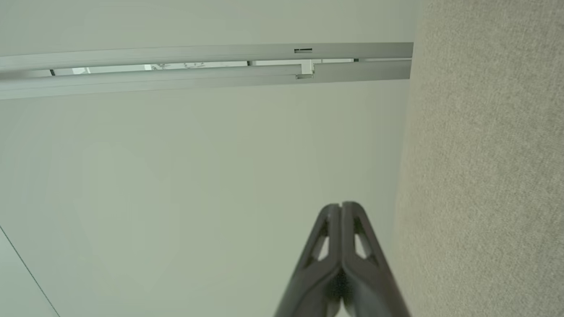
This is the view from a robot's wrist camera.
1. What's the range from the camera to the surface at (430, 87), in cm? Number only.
33.0
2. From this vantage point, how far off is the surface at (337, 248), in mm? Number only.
85
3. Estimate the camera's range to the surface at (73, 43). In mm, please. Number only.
735
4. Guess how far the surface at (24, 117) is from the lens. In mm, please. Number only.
786
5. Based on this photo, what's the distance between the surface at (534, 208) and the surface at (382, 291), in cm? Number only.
16.0
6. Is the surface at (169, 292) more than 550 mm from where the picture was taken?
Yes.
